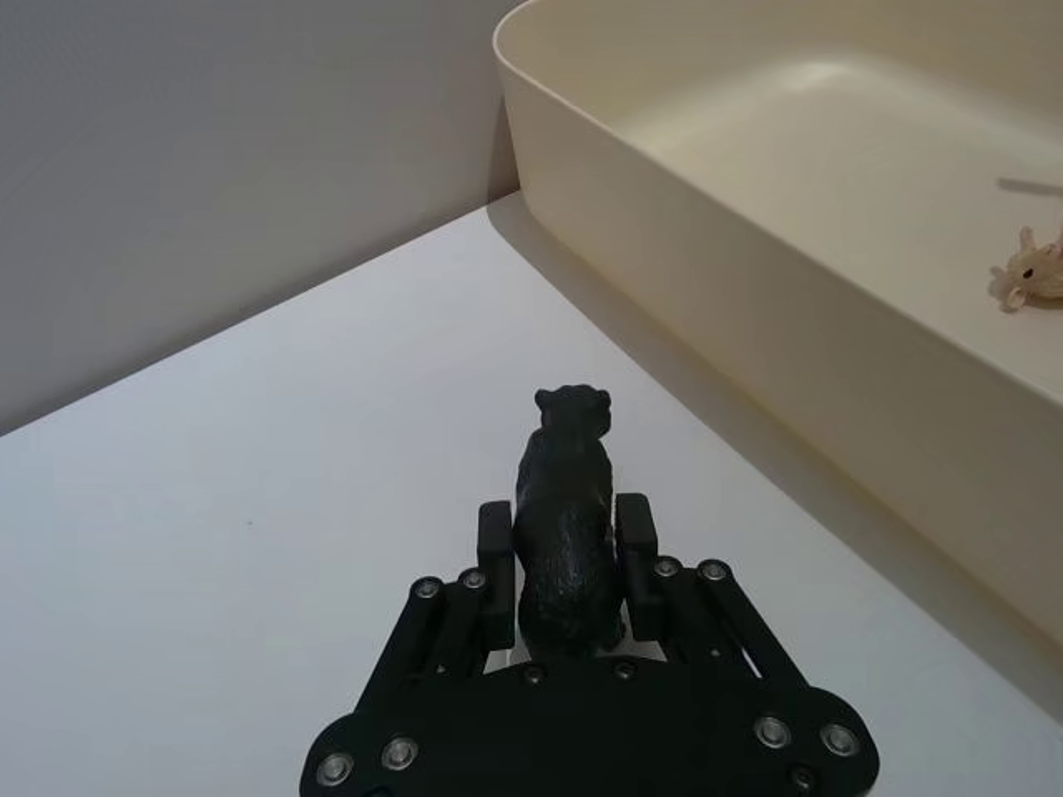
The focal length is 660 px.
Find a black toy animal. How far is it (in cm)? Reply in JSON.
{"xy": [563, 515], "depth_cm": 16.1}
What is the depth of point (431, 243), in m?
0.32
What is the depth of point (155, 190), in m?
0.24
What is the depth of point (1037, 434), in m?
0.14
